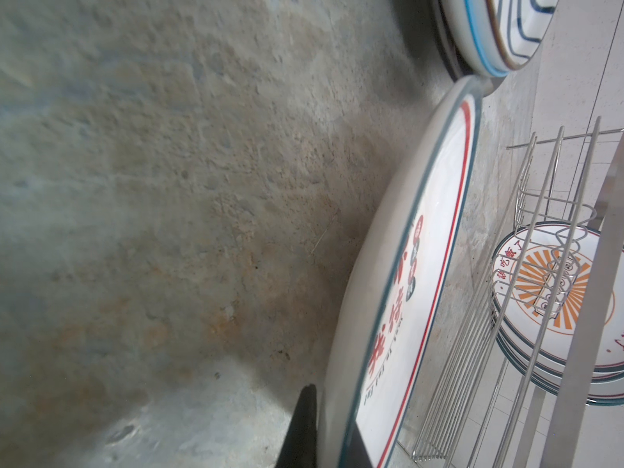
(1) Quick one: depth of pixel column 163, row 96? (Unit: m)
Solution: 0.068 m from the camera.
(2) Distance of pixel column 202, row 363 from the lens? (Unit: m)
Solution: Approximately 0.088 m.
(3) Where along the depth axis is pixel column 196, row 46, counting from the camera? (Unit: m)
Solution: Roughly 0.071 m from the viewpoint.
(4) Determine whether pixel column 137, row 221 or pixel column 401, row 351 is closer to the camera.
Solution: Pixel column 137, row 221 is nearer the lens.
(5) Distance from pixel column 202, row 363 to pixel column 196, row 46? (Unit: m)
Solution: Looks like 0.089 m.
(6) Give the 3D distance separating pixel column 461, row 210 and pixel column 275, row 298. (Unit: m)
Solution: Somewhere around 0.159 m.
